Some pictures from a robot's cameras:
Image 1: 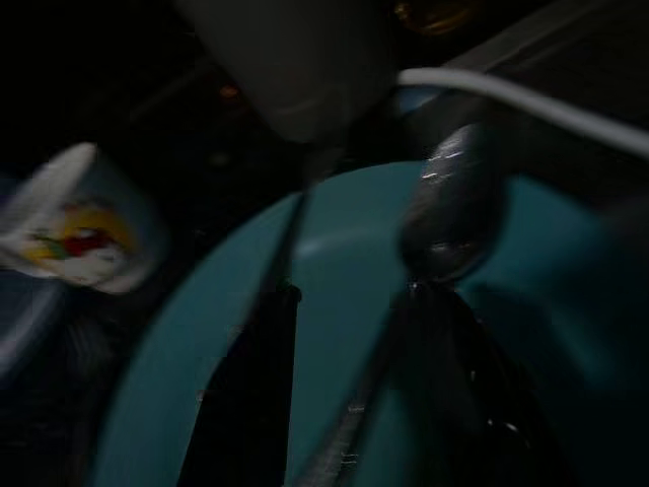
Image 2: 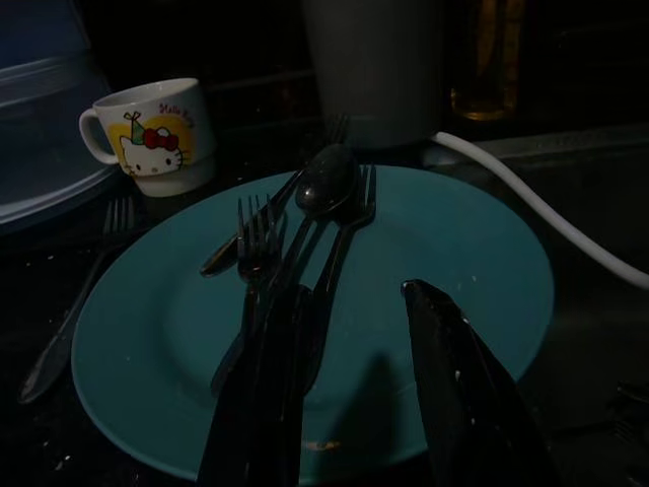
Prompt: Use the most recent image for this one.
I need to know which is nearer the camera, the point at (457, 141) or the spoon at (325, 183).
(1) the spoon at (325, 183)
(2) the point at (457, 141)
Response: 1

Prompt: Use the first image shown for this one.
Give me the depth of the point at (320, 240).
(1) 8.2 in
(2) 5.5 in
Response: 1

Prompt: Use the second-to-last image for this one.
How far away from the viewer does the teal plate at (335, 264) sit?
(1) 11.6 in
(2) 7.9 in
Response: 2

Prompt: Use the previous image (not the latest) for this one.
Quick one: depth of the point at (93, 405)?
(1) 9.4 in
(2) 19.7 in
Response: 1

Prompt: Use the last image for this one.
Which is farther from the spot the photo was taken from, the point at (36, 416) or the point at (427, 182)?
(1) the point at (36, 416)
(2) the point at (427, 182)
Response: 2

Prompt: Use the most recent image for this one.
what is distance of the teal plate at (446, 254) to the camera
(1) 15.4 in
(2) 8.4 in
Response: 2

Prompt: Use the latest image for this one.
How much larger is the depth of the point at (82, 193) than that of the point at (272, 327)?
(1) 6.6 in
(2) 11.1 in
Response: 2

